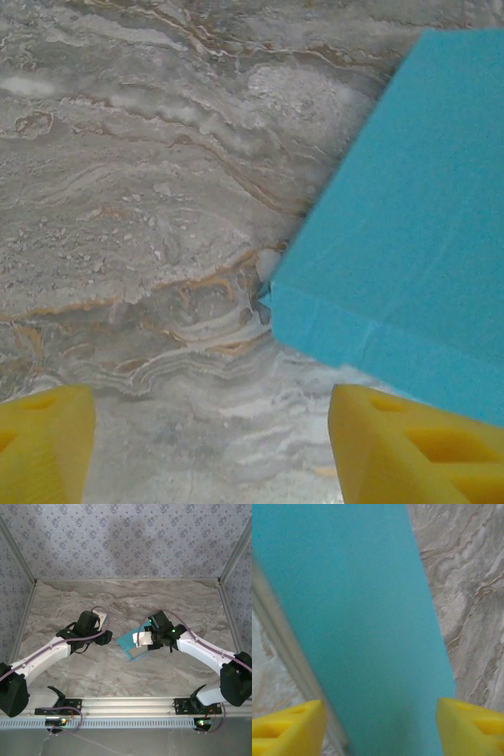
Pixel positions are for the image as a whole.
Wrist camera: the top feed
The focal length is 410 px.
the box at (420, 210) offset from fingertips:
right: 0.098 meters, up: 0.007 meters and forward: 0.114 meters
